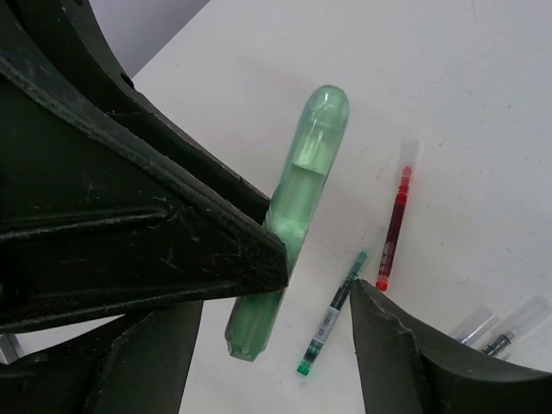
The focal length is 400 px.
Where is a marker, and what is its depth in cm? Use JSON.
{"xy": [340, 297], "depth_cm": 33.0}
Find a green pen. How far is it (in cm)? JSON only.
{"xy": [324, 117], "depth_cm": 10.7}
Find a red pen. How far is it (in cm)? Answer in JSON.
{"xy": [404, 190], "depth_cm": 34.6}
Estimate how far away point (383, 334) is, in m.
0.098
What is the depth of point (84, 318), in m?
0.102
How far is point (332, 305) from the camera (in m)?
0.329
